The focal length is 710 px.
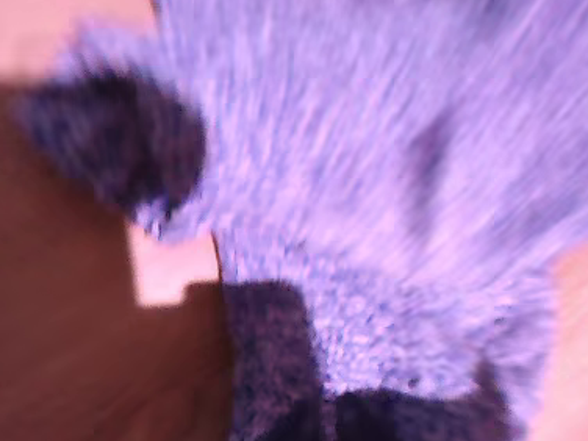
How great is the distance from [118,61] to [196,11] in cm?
2.6

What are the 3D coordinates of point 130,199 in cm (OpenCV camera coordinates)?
(-4.0, -0.5, 17.6)

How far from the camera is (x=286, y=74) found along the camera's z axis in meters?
0.192

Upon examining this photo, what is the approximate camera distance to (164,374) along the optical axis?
0.569 feet

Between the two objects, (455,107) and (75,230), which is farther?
(455,107)

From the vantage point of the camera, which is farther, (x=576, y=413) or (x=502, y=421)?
(x=576, y=413)

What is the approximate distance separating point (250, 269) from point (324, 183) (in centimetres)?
3.0

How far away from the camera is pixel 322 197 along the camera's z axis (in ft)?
0.613

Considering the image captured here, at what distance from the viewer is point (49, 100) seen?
17.7 cm

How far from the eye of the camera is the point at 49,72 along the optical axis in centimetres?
18.0

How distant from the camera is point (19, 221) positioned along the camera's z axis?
172mm

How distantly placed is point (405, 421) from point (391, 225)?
5.1cm

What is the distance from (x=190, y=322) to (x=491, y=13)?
12.0 cm

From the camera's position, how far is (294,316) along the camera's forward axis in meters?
0.177

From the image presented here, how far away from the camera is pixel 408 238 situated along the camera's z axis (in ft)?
0.622

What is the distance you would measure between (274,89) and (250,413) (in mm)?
84

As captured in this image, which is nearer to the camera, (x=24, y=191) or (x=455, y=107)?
(x=24, y=191)

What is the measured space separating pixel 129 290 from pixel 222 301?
0.024 meters

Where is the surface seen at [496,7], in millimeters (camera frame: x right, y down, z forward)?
(57, -60, 204)

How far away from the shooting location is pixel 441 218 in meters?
0.192

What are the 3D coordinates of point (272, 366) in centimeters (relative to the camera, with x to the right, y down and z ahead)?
(-0.5, 3.6, 17.2)
